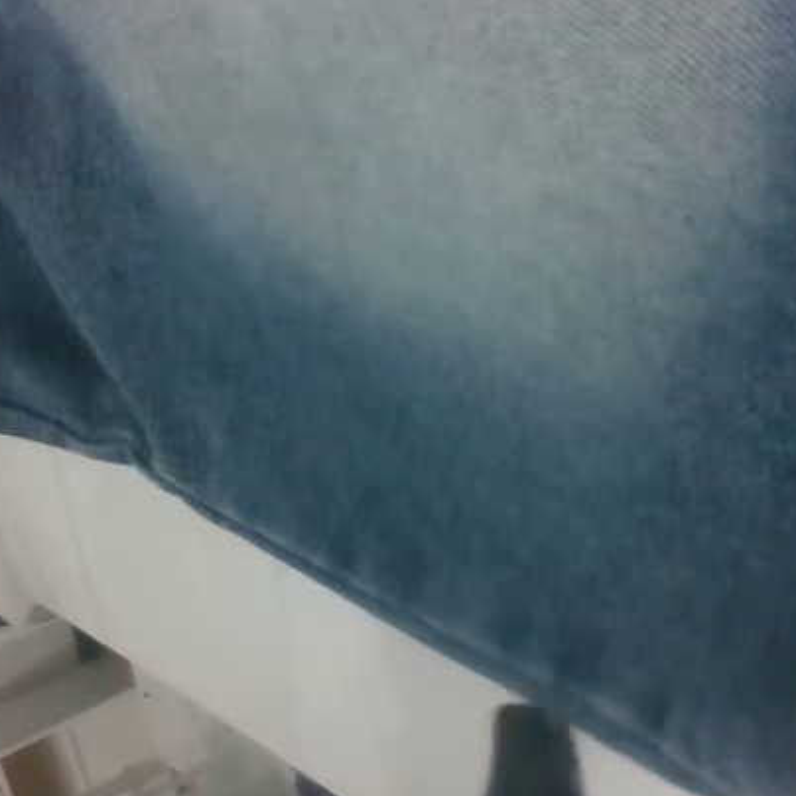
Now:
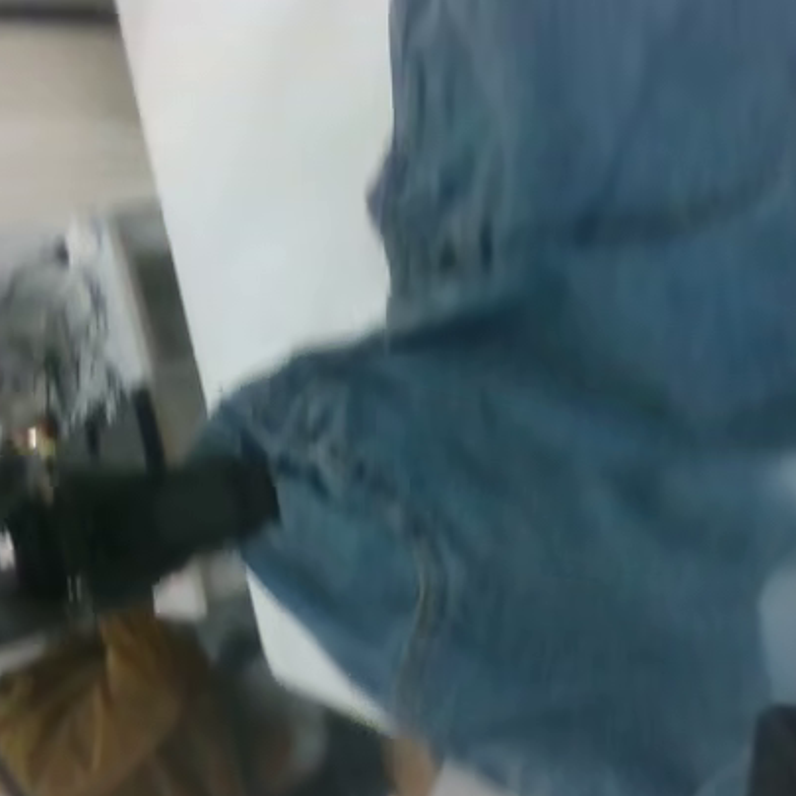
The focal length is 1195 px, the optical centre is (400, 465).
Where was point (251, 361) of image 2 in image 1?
out of view
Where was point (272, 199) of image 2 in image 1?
out of view
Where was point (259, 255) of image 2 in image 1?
out of view
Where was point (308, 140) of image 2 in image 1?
out of view
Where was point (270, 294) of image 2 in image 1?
out of view
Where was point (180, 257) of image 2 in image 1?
out of view
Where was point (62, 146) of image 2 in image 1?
out of view
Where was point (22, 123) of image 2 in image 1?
out of view
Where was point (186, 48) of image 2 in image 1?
out of view
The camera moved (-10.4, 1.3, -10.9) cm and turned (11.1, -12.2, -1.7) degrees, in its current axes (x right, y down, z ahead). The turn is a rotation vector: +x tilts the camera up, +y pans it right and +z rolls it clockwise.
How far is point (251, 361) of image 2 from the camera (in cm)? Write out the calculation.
Same point in image 1: out of view, so can't triangulate
Estimated depth ≈ 84.2 cm
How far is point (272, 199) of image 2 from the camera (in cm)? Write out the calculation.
Same point in image 1: out of view, so can't triangulate
Estimated depth ≈ 72.1 cm
